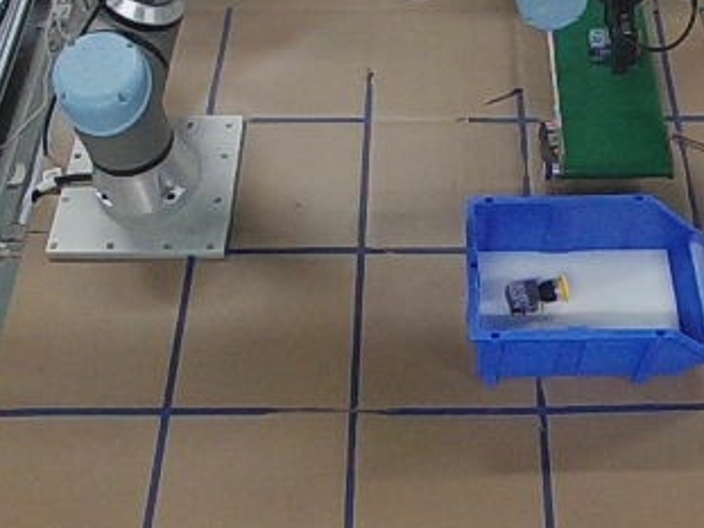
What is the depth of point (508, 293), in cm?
109.6
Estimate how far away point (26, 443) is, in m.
1.04
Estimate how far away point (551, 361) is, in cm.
104.8
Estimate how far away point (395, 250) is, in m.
1.18
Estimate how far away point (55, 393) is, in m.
1.07
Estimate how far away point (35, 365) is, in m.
1.10
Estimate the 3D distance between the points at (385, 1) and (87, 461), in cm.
87.8
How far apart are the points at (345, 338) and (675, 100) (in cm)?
64.4
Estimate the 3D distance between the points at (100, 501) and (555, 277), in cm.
62.6
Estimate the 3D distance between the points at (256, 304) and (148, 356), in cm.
15.6
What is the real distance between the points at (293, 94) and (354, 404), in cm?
54.1
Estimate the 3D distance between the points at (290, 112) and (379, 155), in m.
0.17
